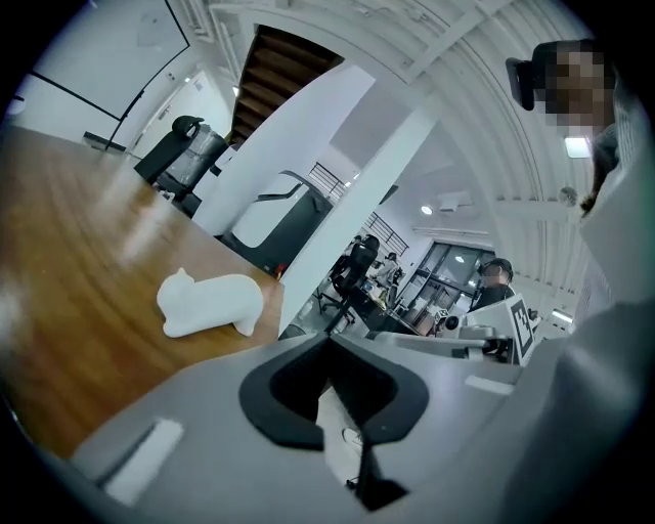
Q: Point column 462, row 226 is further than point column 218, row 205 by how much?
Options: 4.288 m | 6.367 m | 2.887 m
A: 4.288 m
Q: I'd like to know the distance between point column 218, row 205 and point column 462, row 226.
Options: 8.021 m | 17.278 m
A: 8.021 m
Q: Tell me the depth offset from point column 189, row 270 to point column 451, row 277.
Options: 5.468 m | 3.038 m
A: 5.468 m
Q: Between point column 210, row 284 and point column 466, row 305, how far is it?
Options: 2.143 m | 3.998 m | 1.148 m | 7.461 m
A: 7.461 m
